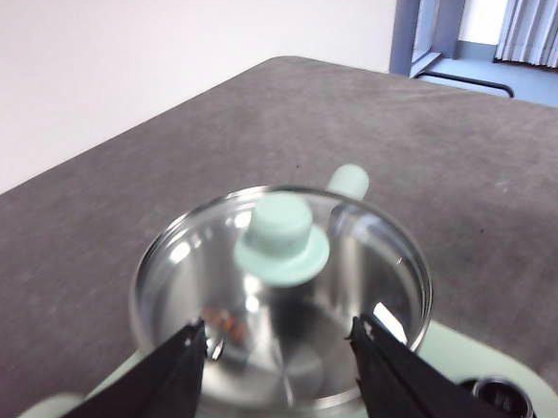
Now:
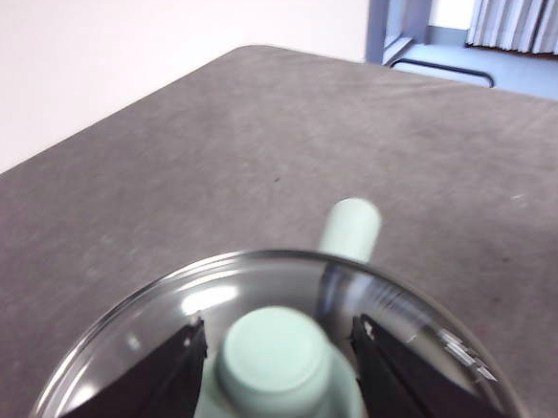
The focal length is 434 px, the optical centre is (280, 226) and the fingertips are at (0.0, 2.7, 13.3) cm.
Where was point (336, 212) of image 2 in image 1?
[337, 173]
